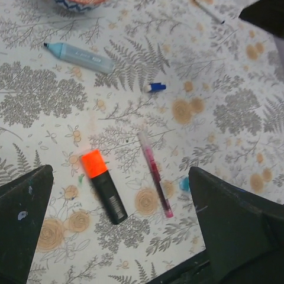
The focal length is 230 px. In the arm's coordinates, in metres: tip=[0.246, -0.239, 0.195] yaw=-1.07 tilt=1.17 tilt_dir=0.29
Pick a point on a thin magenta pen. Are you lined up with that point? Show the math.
Thin magenta pen: pixel (155, 173)
Going straight down, the gripper lands at: (61, 186)
Error right in the image ≈ 0.140 m
Error up in the image ≈ 0.025 m
Image right, in the arm's axes = (cos(yaw), sin(yaw)) = (cos(-1.07), sin(-1.07)) = (0.480, -0.877)
Image up, in the arm's axes = (-sin(yaw), cos(yaw)) = (0.877, 0.480)
Move = error right * image right + error up * image up = 0.140 * (0.480, -0.877) + 0.025 * (0.877, 0.480) = (0.089, -0.111) m
Goal = tip + move = (0.246, -0.239) + (0.089, -0.111) = (0.335, -0.350) m
Length of the move = sqrt(0.089^2 + (-0.111)^2) = 0.142 m
Lined up (within 0.02 m)? 0.142 >= 0.02, so no
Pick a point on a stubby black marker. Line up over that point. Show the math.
Stubby black marker: pixel (107, 193)
Going straight down, the gripper lands at: (61, 186)
Error right in the image ≈ 0.058 m
Error up in the image ≈ -0.007 m
Image right, in the arm's axes = (cos(yaw), sin(yaw)) = (cos(-1.07), sin(-1.07)) = (0.480, -0.877)
Image up, in the arm's axes = (-sin(yaw), cos(yaw)) = (0.877, 0.480)
Move = error right * image right + error up * image up = 0.058 * (0.480, -0.877) + (-0.007) * (0.877, 0.480) = (0.022, -0.054) m
Goal = tip + move = (0.246, -0.239) + (0.022, -0.054) = (0.268, -0.293) m
Length of the move = sqrt(0.022^2 + (-0.054)^2) = 0.058 m
Lined up before moving (within 0.02 m)? 0.058 >= 0.02, so no
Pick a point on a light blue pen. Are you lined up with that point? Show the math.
Light blue pen: pixel (78, 54)
Going straight down, the gripper lands at: (61, 186)
Error right in the image ≈ 0.006 m
Error up in the image ≈ 0.187 m
Image right, in the arm's axes = (cos(yaw), sin(yaw)) = (cos(-1.07), sin(-1.07)) = (0.480, -0.877)
Image up, in the arm's axes = (-sin(yaw), cos(yaw)) = (0.877, 0.480)
Move = error right * image right + error up * image up = 0.006 * (0.480, -0.877) + 0.187 * (0.877, 0.480) = (0.167, 0.084) m
Goal = tip + move = (0.246, -0.239) + (0.167, 0.084) = (0.413, -0.155) m
Length of the move = sqrt(0.167^2 + 0.084^2) = 0.187 m
Lined up (within 0.02 m)? 0.187 >= 0.02, so no
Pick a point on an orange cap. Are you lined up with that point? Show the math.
Orange cap: pixel (94, 163)
Going straight down, the gripper lands at: (61, 186)
Error right in the image ≈ 0.038 m
Error up in the image ≈ 0.032 m
Image right, in the arm's axes = (cos(yaw), sin(yaw)) = (cos(-1.07), sin(-1.07)) = (0.480, -0.877)
Image up, in the arm's axes = (-sin(yaw), cos(yaw)) = (0.877, 0.480)
Move = error right * image right + error up * image up = 0.038 * (0.480, -0.877) + 0.032 * (0.877, 0.480) = (0.046, -0.018) m
Goal = tip + move = (0.246, -0.239) + (0.046, -0.018) = (0.292, -0.257) m
Length of the move = sqrt(0.046^2 + (-0.018)^2) = 0.049 m
Lined up (within 0.02 m)? 0.049 >= 0.02, so no
